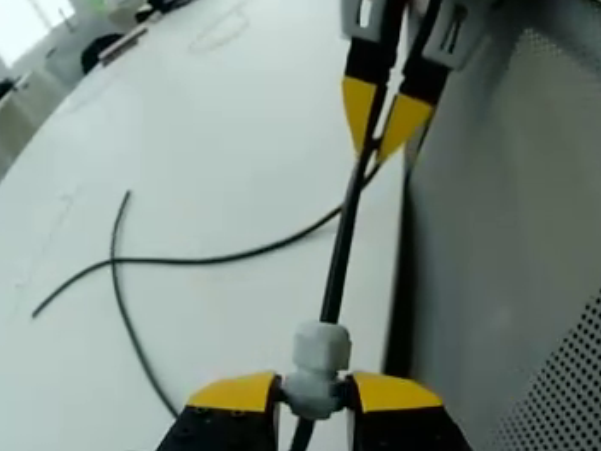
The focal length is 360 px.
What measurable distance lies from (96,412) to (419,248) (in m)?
0.37

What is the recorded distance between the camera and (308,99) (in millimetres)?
496

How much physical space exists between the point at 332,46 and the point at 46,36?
10.193 ft

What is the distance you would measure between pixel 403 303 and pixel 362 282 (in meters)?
0.04

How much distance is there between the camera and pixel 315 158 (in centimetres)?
41.8

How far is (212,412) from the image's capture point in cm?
8.0

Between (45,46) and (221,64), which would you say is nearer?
(221,64)

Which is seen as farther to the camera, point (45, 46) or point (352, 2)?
point (45, 46)

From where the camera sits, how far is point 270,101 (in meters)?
0.52

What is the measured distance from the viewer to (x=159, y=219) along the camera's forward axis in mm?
447

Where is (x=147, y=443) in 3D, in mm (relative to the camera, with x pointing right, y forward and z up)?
(-144, 273, -205)

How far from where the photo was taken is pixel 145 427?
0.28 metres

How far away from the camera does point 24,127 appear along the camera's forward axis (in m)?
2.24

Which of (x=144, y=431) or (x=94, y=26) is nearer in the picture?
(x=144, y=431)

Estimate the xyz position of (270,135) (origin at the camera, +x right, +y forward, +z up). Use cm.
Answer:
(-4.0, 47.2, 11.9)

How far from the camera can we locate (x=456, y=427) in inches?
2.77

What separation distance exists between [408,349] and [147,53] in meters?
1.08

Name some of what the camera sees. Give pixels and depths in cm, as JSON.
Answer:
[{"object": "gland", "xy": [318, 356], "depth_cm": 11.1}]
